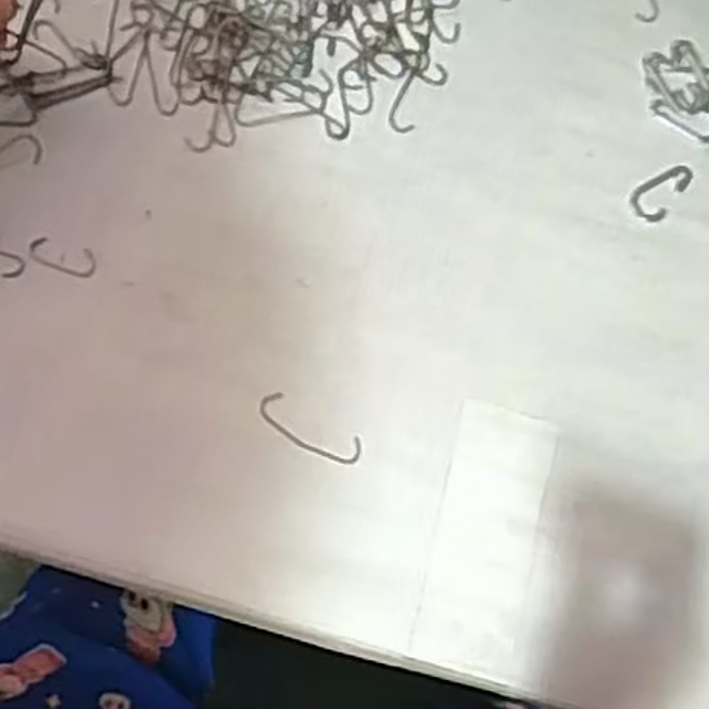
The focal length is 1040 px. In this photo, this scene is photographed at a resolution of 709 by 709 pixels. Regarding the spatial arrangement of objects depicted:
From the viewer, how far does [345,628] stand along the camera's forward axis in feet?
1.47

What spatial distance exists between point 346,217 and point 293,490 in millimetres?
128

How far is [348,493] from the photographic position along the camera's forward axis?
45.9 centimetres

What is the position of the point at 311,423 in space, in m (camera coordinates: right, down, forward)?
(-0.019, 0.031, 0.462)

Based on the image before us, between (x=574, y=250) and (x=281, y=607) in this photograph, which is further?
(x=574, y=250)

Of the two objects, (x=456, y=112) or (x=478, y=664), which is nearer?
(x=478, y=664)

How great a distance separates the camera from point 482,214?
49.4cm

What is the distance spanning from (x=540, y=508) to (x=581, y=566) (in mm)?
32

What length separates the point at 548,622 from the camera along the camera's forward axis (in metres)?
0.46

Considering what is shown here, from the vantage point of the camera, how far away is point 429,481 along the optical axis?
18.33 inches

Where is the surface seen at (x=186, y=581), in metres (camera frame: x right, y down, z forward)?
(-0.072, 0.098, 0.437)

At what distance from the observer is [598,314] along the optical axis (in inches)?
19.38

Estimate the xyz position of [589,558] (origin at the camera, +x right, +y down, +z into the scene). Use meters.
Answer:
(0.107, 0.093, 0.472)

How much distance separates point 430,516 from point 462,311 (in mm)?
95

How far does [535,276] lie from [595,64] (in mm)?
111

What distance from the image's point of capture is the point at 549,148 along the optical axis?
507mm

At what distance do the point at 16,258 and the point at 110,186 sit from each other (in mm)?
53

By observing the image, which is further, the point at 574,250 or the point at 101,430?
the point at 574,250

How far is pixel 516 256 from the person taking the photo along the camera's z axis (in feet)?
1.62

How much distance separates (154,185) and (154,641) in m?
0.28

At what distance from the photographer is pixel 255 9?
490 mm
